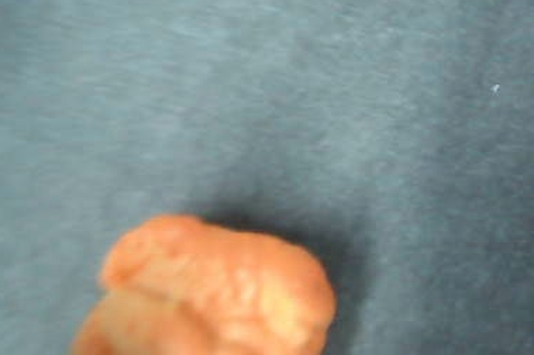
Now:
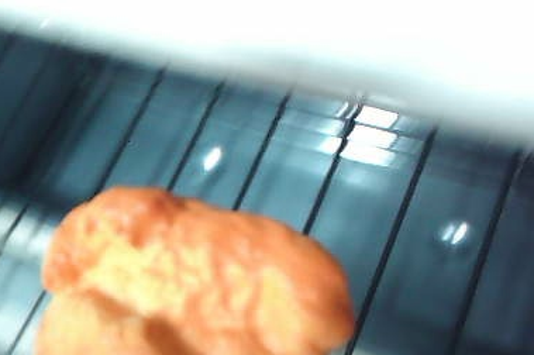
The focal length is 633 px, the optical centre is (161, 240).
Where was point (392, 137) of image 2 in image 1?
out of view
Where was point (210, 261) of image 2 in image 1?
moved
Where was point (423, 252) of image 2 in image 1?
out of view
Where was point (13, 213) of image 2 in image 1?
out of view
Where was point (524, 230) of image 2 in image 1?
out of view
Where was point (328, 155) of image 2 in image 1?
out of view
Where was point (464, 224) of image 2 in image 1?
out of view
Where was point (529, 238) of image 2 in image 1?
out of view
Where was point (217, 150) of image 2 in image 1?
out of view
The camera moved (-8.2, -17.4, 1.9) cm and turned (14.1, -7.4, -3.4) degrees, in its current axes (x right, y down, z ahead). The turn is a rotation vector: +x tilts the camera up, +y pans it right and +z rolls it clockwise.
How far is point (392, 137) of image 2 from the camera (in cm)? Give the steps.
Same point in image 1: out of view, so can't triangulate
Estimated depth ≈ 25.8 cm
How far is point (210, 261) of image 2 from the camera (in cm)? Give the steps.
Same point in image 1: it moved, so can't triangulate
Estimated depth ≈ 9.5 cm
